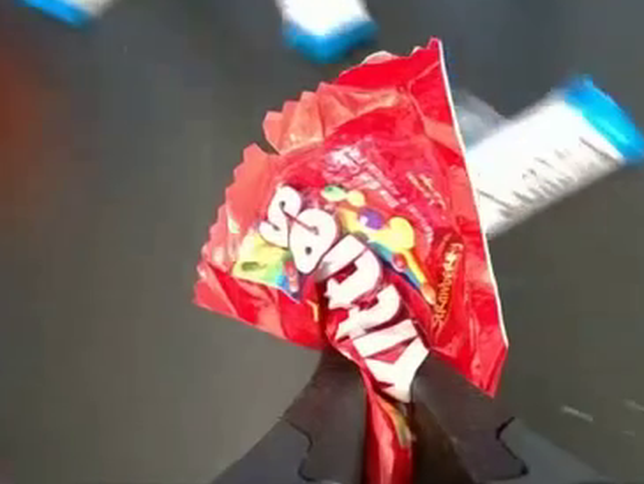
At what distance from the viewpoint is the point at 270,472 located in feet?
0.192

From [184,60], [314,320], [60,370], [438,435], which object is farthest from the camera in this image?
[184,60]

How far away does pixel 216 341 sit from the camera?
24.2 centimetres

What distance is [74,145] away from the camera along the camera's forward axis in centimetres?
30.3

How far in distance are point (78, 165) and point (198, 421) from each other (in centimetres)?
15.3

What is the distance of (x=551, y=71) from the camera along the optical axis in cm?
26.0

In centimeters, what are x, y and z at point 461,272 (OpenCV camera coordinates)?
(2.5, 0.6, 10.5)

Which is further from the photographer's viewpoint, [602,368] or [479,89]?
[479,89]

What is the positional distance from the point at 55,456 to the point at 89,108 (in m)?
0.181

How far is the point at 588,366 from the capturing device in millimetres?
208

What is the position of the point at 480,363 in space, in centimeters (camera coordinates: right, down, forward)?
(2.9, 2.3, 10.6)

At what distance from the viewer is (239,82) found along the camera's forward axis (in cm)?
29.5

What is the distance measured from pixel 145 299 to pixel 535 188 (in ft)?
0.573

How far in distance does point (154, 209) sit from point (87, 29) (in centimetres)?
13.7

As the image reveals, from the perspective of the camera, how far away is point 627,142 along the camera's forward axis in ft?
0.779

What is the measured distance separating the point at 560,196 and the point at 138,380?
193mm

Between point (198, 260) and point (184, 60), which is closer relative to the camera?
point (198, 260)

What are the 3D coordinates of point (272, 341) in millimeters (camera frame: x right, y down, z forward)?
(-21, 42, 236)

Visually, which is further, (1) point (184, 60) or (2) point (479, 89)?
(1) point (184, 60)

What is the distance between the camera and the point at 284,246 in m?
0.102

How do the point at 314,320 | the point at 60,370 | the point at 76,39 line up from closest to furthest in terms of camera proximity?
1. the point at 314,320
2. the point at 60,370
3. the point at 76,39

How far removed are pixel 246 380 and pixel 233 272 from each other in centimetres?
13.9

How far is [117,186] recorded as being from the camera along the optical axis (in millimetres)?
286
